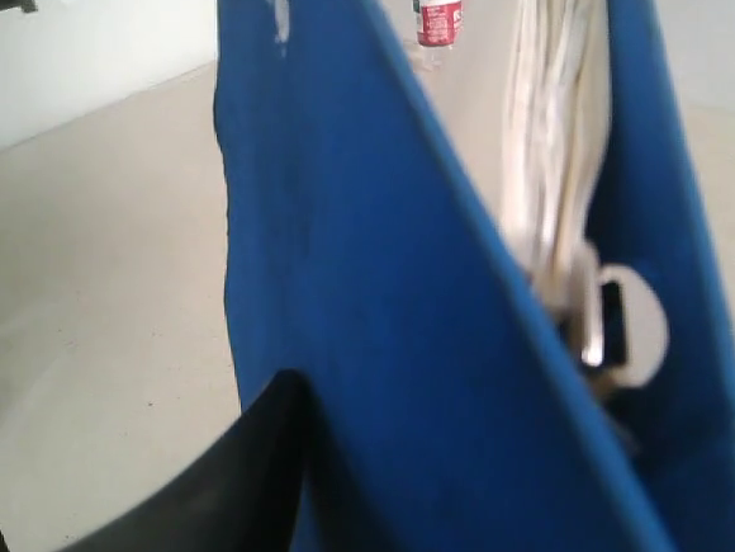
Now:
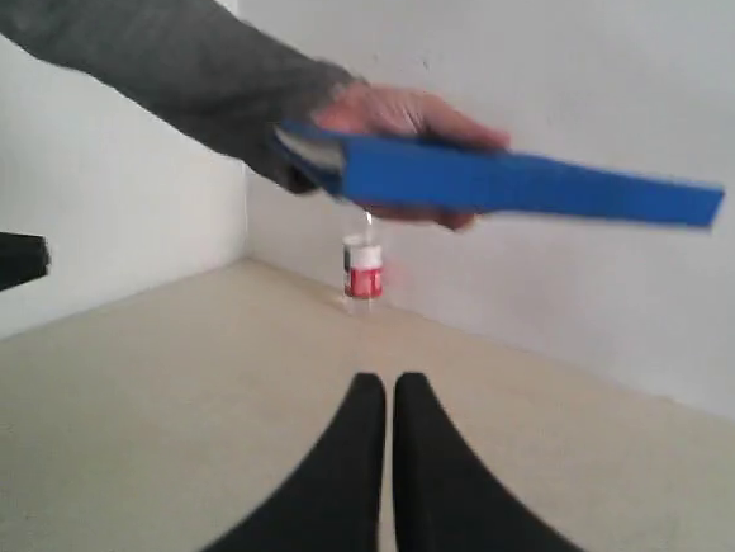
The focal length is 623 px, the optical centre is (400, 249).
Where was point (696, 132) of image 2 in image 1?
out of view
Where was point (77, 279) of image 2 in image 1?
[119, 46]
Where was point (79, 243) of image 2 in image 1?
[109, 1]
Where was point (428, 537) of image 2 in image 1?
on the gripper
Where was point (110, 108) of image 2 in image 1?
out of view
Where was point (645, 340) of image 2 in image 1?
out of view
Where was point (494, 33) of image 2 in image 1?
out of view
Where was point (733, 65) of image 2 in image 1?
out of view
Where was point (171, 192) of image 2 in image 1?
out of view
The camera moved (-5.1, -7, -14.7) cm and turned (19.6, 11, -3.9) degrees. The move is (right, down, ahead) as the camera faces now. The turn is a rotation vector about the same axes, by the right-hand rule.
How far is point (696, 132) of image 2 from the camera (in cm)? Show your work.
In image 1: out of view, so can't triangulate
Depth ≈ 68.1 cm
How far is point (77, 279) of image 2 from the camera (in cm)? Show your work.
In image 1: (119, 46)
Lens distortion: small
With the camera's turn undone = (119, 46) rotated by (-19.6, -11, 3.9) degrees = (-10, 233)
Shift in x = -10 − 77 = -87 px
Pixels from centre = -10 − 400 = -410 px
Depth = (focal length × move right − pixels from centre × move ahead) ÷ shift = (623 × (-5.1) − (-410) × (-14.7)) ÷ (-87) = (-3177.3 − 6027) ÷ (-87) = -9204.3 ÷ (-87) = 105.8 cm
